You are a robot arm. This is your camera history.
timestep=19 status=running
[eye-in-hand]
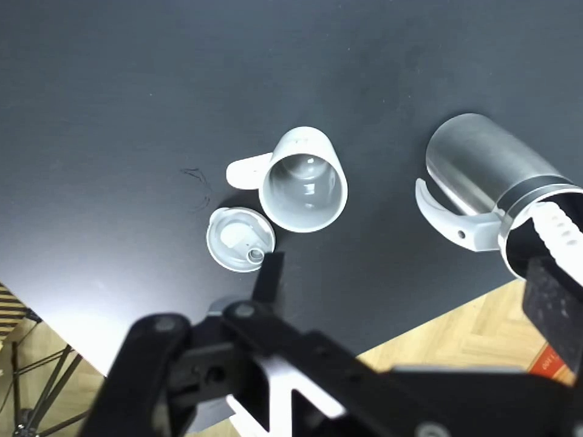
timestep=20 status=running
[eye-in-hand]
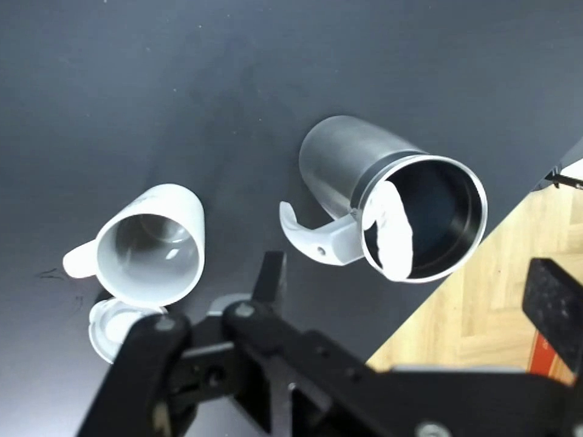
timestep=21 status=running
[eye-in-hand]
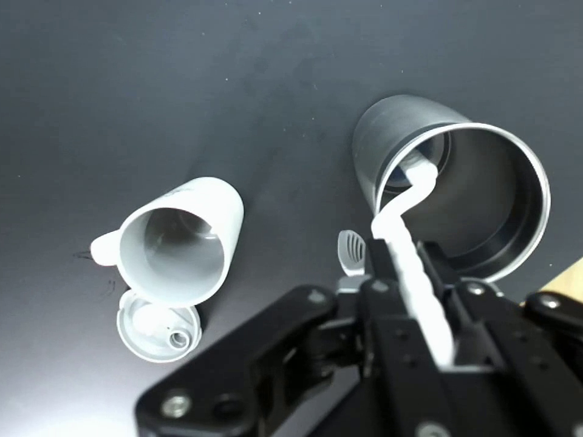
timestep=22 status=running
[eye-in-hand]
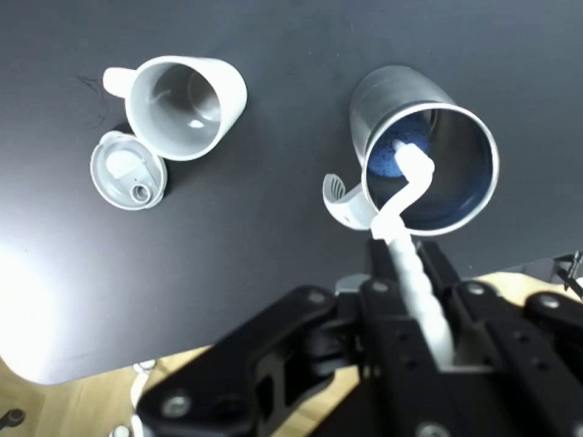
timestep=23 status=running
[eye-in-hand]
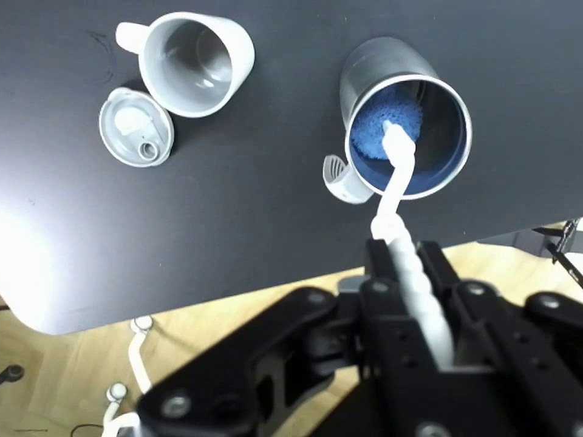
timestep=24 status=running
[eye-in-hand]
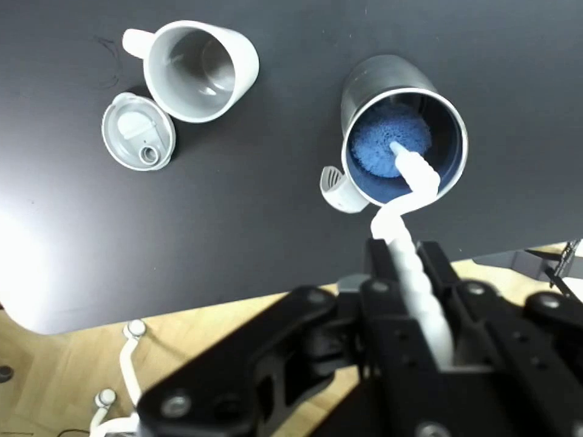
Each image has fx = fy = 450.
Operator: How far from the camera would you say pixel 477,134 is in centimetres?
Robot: about 51.3cm
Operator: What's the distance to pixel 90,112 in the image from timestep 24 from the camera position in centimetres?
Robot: about 56.2cm
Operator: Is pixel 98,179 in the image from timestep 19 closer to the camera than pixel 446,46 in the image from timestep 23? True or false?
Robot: false
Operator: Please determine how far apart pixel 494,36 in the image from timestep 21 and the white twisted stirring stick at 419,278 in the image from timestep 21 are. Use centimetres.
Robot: about 35.4cm
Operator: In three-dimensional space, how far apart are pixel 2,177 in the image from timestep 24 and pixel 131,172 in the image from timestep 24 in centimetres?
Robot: about 17.6cm
